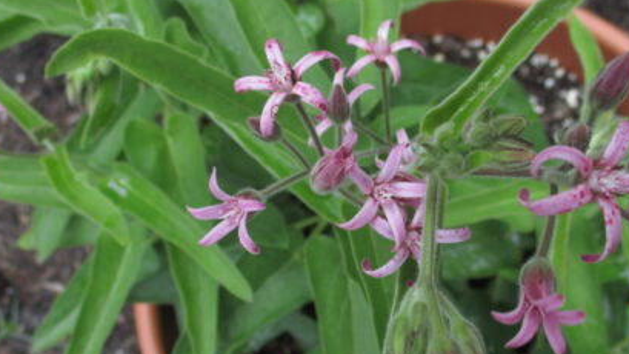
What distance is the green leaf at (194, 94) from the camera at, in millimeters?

433

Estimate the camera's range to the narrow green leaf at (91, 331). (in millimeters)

501

